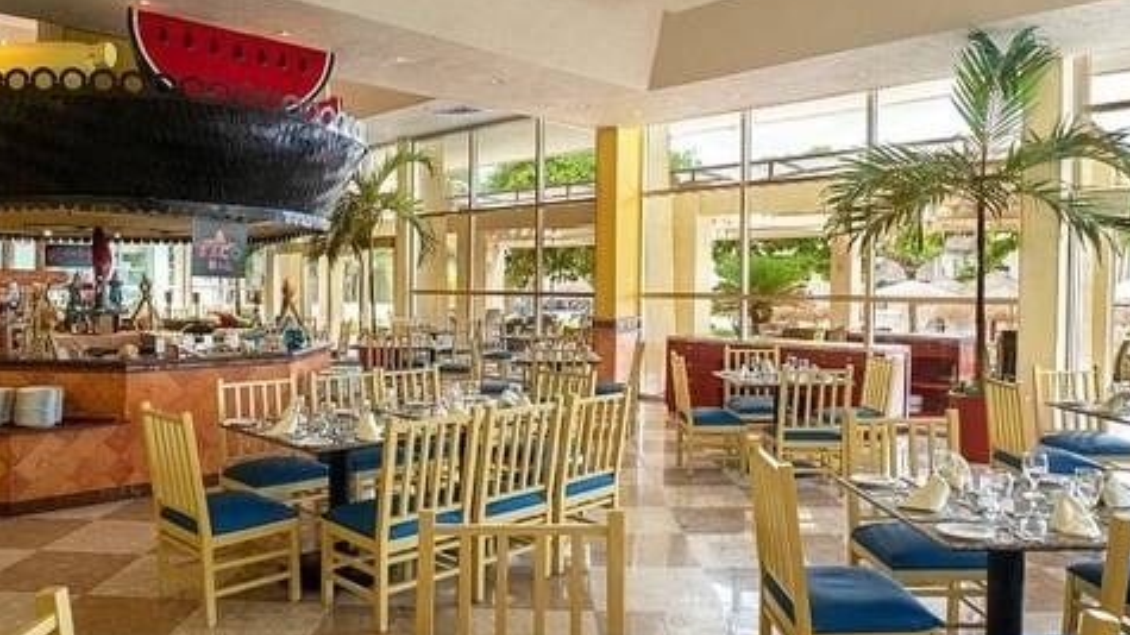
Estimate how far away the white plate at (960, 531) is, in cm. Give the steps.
Opposite edges: (932, 527), (996, 536)
Actual size ≈ 21.4 cm
Apparent size = √((996 - 932)² + (536 - 527)²) = 65 px
Focal length ≈ 890 px
Distance = focal length × actual size / apparent size = 890 × 21.4 / 65 = 293.0 cm
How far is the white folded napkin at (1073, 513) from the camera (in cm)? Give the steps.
Opposite edges: (1050, 521), (1097, 521)
Actual size ≈ 16.2 cm
Apparent size = 1097 - 1050 = 47 px
Distance = focal length × actual size / apparent size = 890 × 16.2 / 47 = 306.8 cm
